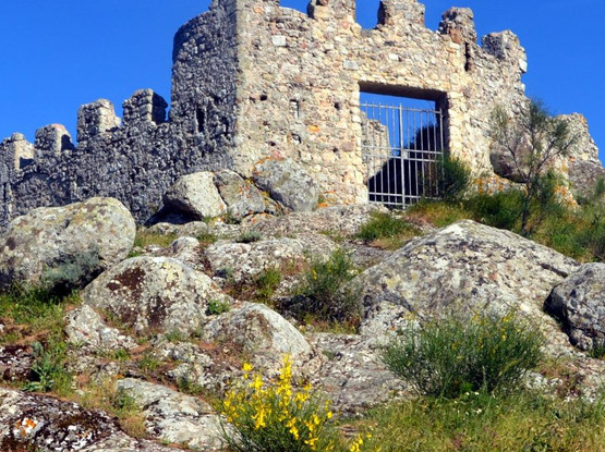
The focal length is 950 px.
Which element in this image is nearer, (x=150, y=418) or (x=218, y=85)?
(x=150, y=418)

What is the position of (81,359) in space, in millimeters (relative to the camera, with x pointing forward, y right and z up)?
(10831, -2513, -1529)

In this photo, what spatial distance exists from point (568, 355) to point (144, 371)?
5163 millimetres

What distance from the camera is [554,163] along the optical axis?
71.5 feet

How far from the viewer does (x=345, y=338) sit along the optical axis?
40.2 feet

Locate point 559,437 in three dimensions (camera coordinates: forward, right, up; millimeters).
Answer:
(7436, 2070, -1699)

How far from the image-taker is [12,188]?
23.9m

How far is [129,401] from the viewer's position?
9.61 meters

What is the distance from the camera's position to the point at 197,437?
890cm

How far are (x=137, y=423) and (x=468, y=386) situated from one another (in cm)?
320

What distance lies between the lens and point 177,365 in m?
10.8

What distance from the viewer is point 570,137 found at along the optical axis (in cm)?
2290

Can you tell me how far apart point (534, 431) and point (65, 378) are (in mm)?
5202

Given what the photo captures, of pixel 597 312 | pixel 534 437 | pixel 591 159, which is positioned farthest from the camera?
pixel 591 159

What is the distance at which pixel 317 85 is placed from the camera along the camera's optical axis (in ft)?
66.0

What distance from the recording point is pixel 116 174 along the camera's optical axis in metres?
21.2

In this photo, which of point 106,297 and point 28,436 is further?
point 106,297

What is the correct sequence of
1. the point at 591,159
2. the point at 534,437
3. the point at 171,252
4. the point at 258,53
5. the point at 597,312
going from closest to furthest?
the point at 534,437
the point at 597,312
the point at 171,252
the point at 258,53
the point at 591,159

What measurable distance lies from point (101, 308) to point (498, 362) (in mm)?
5305

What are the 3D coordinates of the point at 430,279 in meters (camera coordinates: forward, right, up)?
(13.32, 1.81, -0.75)

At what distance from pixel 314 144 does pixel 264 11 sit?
114 inches

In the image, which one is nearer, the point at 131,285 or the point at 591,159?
the point at 131,285

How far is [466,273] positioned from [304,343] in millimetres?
2923
